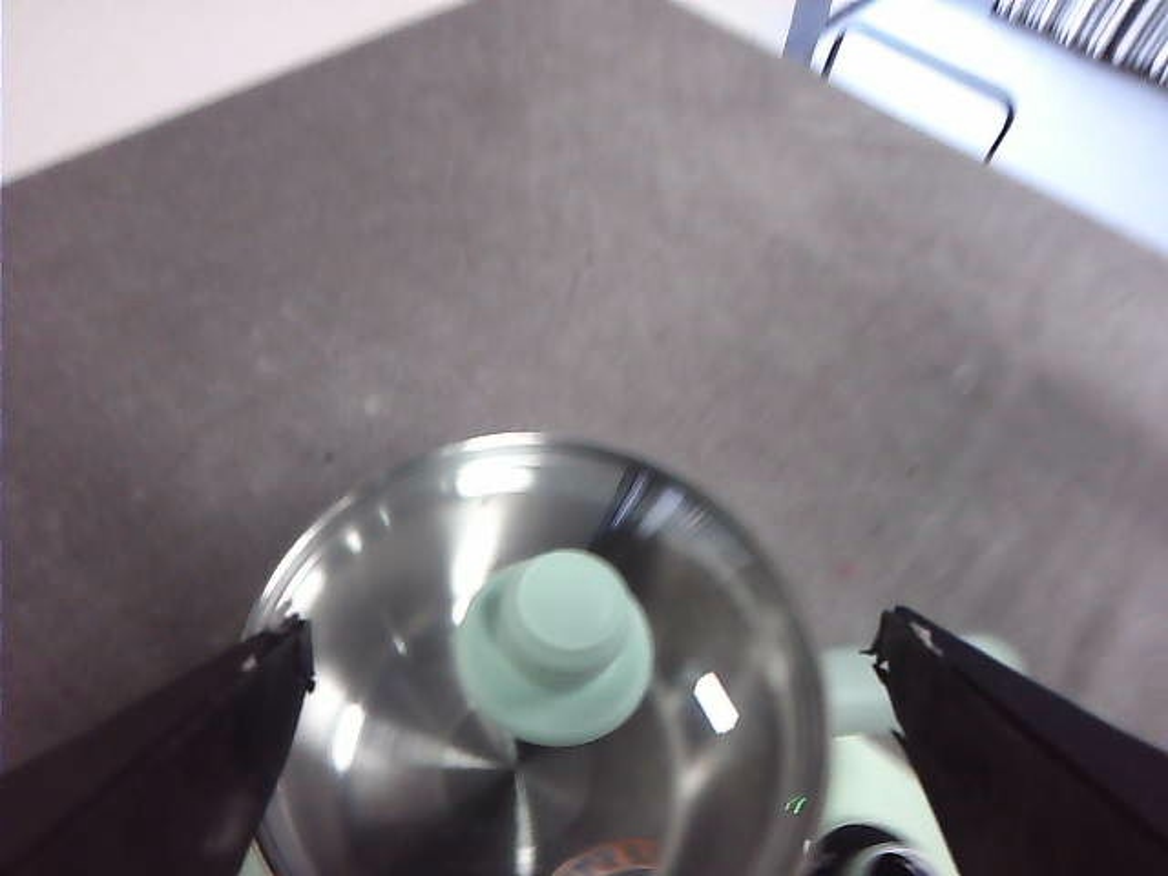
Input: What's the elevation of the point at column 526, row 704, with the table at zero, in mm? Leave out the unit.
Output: 164
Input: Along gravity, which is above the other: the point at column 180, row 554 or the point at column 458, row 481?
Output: point at column 458, row 481
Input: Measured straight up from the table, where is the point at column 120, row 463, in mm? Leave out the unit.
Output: 0
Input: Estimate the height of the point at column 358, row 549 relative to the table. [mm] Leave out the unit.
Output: 143
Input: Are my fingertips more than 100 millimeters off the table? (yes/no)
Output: yes
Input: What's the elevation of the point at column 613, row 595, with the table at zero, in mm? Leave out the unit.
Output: 183
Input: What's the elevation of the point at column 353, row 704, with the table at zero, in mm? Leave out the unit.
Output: 124
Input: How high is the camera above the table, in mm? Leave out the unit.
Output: 360
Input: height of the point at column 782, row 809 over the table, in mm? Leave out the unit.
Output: 138
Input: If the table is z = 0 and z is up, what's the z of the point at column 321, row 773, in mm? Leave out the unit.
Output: 127
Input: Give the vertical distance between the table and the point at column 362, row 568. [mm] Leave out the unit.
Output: 140
